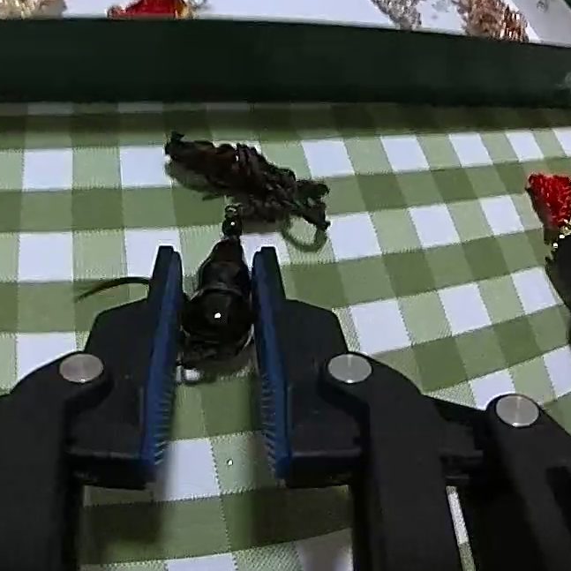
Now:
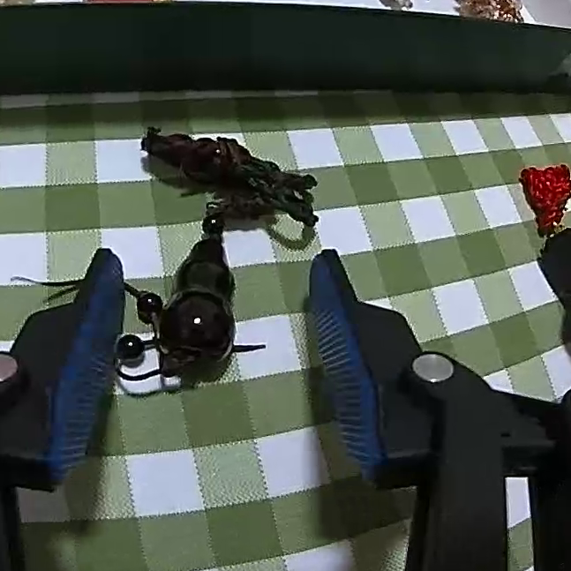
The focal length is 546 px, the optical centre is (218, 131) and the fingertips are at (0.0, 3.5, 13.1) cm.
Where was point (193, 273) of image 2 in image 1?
[214, 271]
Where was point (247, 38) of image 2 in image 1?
[265, 53]
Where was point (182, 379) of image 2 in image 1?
[202, 372]
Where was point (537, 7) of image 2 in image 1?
[542, 25]
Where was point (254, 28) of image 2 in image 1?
[271, 44]
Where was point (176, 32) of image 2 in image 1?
[197, 46]
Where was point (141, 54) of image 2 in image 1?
[163, 66]
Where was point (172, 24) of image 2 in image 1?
[193, 39]
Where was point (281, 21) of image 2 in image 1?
[296, 37]
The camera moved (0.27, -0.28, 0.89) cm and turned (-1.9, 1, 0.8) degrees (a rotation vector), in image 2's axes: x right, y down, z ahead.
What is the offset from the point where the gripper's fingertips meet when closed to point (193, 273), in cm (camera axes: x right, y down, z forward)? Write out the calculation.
Match in image 1: (214, 271)
Lens distortion: small
Without the rotation = (214, 271) rotated by (1.9, -1, -0.8) degrees = (206, 252)
Parallax in y = 252 − 273 = -21 px
Pixels from centre = 252 − 131 = 121 px
Depth = (focal length × move down − pixels from centre × move ahead) / parallax = (546 × (-0.28) − 121 × 0.89) / (-21) = (-152.88 − 107.69) / (-21) = -260.57 / (-21) = 12.4 cm
Right of the camera = (x − centre x) × depth / focal length = (193 − 218) × 12.4 / 546 = -0.6 cm
Down from the camera = (y − centre y) × depth / focal length = (273 − 131) × 12.4 / 546 = 3.2 cm
From the fingertips = (right, down, depth) − fingertips = (-0.6, 3.2, 12.4) − (0.0, 3.5, 13.1) = (-0.6, -0.3, -0.7) cm
Would the fingertips close on that exact spot? yes
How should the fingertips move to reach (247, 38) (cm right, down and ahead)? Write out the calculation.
Match in image 1: (265, 53)
Lens distortion: small
Without the rotation = (265, 53) rotated by (1.9, -1, -0.8) degrees = (254, 34)
Parallax in x = 254 − 247 = 7 px, too small to triangulate
Depth by eye ≈ 15.4 cm
Right of the camera = (x − centre x) × depth / focal length = (247 − 218) × 15.4 / 546 = 0.8 cm
Down from the camera = (y − centre y) × depth / focal length = (38 − 131) × 15.4 / 546 = -2.6 cm
From the fingertips = (right, down, depth) − fingertips = (0.8, -2.6, 15.4) − (0.0, 3.5, 13.1) = (0.8, -6.1, 2.3) cm
Would the fingertips close on that exact spot? no
